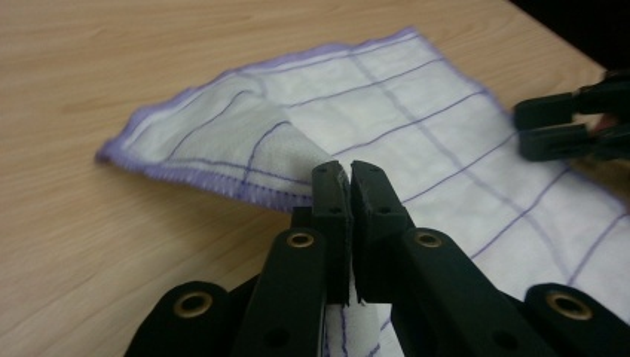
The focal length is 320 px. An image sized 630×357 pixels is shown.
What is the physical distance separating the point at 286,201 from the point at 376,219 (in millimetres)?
60

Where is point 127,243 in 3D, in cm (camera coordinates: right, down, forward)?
(-8.0, 2.7, 13.6)

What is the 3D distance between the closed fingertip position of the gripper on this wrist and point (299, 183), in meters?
0.025

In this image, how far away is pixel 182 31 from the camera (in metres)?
0.225

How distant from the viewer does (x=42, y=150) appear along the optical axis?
14.9 centimetres

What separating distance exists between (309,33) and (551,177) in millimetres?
217

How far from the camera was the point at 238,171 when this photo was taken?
139 mm

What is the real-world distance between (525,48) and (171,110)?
388mm

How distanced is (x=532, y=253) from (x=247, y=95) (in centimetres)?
19.2

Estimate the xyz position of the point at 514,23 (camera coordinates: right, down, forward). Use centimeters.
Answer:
(25.3, -19.7, 40.5)

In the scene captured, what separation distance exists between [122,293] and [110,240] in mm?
24

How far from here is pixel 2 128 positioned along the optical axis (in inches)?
5.93

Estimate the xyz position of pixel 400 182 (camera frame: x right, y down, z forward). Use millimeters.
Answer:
(52, 2, 196)

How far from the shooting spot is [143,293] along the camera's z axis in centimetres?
12.7

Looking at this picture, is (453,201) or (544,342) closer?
(544,342)

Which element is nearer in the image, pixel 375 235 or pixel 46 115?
pixel 375 235

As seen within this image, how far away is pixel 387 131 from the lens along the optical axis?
219mm

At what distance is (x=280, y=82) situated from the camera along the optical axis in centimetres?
22.0

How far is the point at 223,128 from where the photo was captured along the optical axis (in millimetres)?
162

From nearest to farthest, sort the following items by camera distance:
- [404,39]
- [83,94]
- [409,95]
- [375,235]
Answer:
1. [375,235]
2. [83,94]
3. [409,95]
4. [404,39]

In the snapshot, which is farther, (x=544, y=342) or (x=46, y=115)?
(x=46, y=115)

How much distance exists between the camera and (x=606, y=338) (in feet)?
0.162

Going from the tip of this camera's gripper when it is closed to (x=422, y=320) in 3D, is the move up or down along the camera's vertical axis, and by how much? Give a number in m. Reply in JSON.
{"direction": "down", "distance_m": 0.020}

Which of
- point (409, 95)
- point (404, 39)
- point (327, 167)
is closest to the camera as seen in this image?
point (327, 167)

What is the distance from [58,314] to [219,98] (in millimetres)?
123

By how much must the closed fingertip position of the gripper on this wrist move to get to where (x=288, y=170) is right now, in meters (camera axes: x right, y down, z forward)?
(-0.020, -0.011, 0.020)

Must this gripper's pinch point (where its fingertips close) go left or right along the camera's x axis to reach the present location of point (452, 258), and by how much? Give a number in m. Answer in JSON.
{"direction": "right", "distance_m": 0.018}
